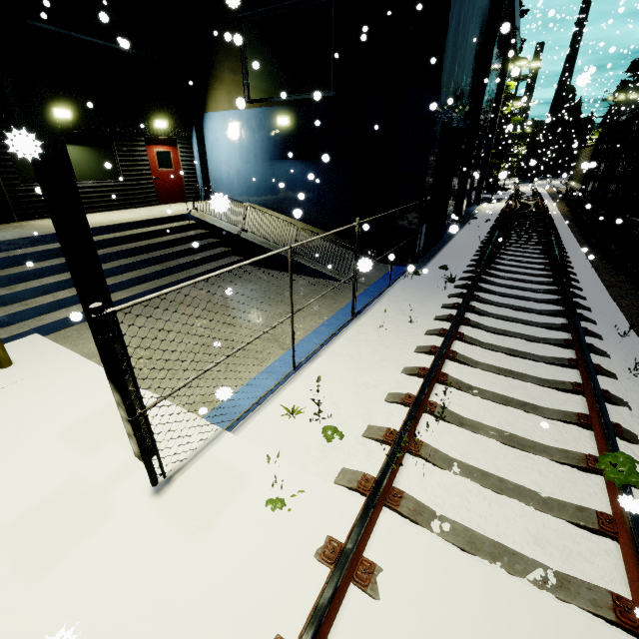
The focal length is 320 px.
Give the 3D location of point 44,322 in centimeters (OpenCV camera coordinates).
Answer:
(-551, 7, 640)

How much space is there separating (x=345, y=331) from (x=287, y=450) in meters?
3.22

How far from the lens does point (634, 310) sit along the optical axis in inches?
301

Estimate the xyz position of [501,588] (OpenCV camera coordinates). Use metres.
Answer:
(1.44, 2.12, 2.52)

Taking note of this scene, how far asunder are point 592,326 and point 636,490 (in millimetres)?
4472

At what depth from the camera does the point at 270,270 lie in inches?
409

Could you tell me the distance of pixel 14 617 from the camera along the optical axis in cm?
235

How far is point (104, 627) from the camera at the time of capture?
2303mm

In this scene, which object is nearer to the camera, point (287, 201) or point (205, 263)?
point (205, 263)

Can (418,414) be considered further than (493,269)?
No

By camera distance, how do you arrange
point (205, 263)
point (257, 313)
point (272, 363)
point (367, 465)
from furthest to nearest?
point (205, 263)
point (257, 313)
point (272, 363)
point (367, 465)

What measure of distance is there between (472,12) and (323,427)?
16589 millimetres

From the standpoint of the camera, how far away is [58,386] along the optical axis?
188 inches

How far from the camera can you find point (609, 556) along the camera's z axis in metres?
2.78

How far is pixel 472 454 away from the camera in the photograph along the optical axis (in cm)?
376

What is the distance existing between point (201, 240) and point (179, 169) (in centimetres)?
508

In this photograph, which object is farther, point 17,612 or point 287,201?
point 287,201

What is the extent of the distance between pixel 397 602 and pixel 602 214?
18199mm

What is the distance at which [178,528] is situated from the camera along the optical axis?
2930mm

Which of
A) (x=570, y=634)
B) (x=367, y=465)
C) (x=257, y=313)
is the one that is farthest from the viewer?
(x=257, y=313)

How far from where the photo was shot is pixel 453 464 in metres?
3.61

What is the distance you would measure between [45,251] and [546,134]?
101 m

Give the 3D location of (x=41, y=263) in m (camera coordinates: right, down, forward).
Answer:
(-6.61, -1.34, 7.59)
